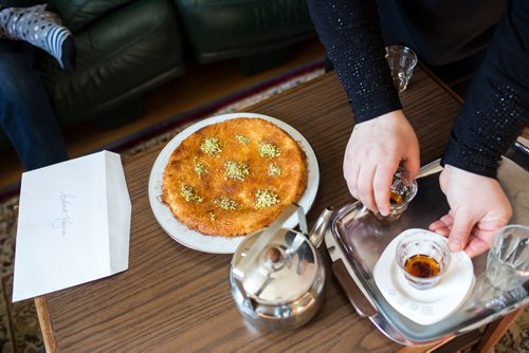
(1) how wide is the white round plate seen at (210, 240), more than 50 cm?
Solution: no
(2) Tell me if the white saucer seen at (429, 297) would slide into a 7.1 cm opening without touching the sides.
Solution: no
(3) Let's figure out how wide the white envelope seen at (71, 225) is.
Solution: It's about 20 cm across.
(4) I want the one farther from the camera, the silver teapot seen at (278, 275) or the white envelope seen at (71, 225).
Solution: The white envelope is the farther one.
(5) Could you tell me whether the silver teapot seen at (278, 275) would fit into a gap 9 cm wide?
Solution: no
